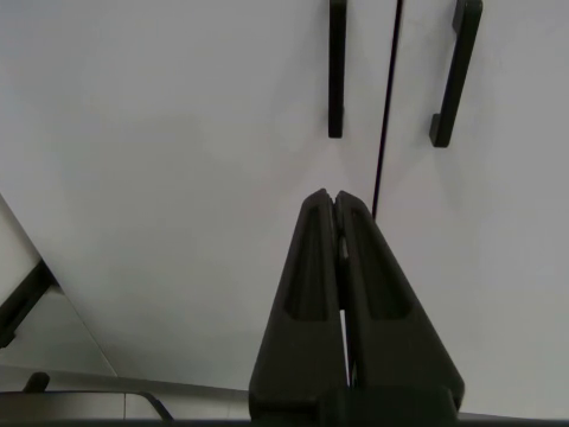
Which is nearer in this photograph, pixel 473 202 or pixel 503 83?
pixel 503 83

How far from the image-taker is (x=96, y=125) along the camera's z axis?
339 mm

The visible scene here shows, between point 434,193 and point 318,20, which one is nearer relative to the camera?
point 318,20

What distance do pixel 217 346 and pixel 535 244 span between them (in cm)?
41.7

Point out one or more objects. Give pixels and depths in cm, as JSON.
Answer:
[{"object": "white cabinet doors", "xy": [166, 141], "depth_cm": 33.9}]

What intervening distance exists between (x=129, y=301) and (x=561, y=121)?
50.3cm

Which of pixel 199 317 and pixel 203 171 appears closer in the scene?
pixel 203 171

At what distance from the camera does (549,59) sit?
10.11 inches

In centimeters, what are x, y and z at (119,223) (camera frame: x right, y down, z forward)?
(-17.4, 1.1, 41.3)

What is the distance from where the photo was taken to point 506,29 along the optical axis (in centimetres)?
24.9

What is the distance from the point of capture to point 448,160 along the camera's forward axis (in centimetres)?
31.7

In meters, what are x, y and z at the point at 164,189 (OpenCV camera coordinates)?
(-0.116, -0.023, 0.375)

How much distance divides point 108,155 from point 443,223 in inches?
12.58

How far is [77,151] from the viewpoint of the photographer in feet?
1.178

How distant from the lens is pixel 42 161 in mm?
373

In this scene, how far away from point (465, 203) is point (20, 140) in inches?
16.17

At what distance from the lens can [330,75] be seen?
264 mm

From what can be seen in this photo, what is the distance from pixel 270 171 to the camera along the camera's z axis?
0.346m
